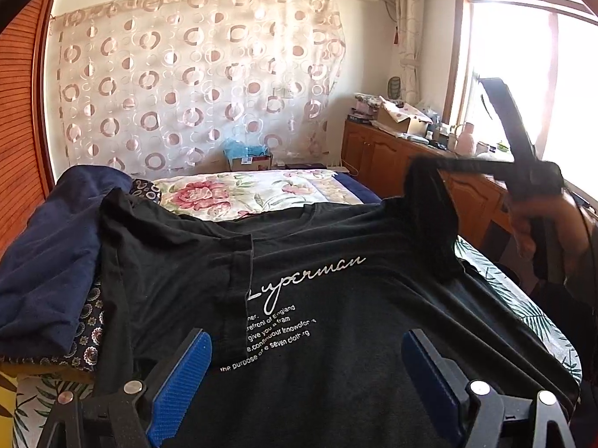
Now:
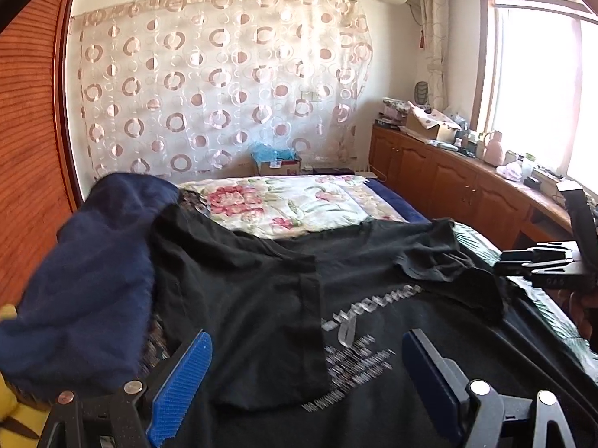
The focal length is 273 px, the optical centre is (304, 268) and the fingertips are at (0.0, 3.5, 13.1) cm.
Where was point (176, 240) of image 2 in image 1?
[119, 219]
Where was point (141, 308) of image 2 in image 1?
[85, 275]
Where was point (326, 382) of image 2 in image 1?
[243, 346]
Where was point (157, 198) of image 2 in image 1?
[111, 186]
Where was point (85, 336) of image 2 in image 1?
[38, 298]
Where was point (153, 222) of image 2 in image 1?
[101, 204]
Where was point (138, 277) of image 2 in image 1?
[85, 250]
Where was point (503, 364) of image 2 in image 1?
[444, 339]
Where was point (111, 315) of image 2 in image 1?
[60, 281]
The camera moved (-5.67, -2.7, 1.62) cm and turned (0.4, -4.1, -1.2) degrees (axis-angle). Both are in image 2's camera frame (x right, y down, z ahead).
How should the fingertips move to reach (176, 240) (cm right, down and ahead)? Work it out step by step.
Same point in image 1: (119, 219)
Lens distortion: too large to triangulate
Depth ≈ 22.9 cm
Right of the camera ≈ -11.8 cm
Down from the camera ≈ -2.6 cm
From the fingertips = (right, down, depth) − fingertips = (-11.8, -2.6, 22.9) − (0.0, 3.5, 13.1) = (-11.8, -6.1, 9.8) cm
Between the fingers? no
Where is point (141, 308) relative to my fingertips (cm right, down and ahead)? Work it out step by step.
Same point in image 1: (85, 275)
Lens distortion: too large to triangulate
Depth ≈ 18.0 cm
Right of the camera ≈ -12.5 cm
Down from the camera ≈ 3.1 cm
From the fingertips = (right, down, depth) − fingertips = (-12.5, 3.1, 18.0) − (0.0, 3.5, 13.1) = (-12.5, -0.4, 4.9) cm
Between the fingers? no
